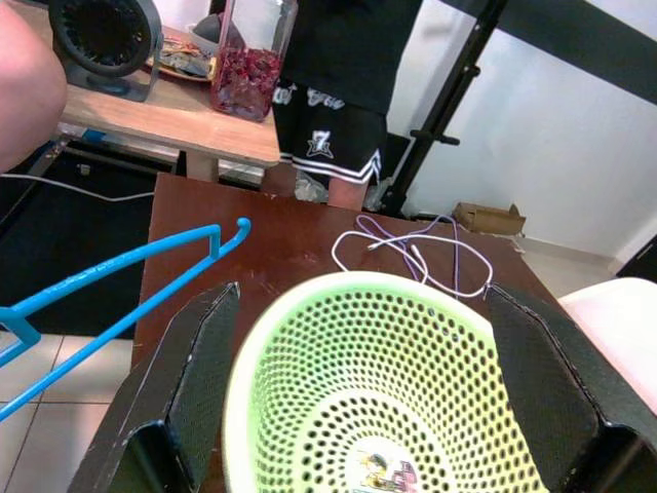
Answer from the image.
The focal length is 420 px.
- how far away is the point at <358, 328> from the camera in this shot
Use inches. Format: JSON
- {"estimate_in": 15.6}
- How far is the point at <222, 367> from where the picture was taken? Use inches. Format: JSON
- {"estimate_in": 3.6}
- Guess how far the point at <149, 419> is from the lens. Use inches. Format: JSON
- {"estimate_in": 2.5}
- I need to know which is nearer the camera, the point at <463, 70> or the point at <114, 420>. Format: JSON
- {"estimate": "point at <114, 420>"}
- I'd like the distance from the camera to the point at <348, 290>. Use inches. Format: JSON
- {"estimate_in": 15.0}
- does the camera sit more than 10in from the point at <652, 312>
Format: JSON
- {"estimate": true}
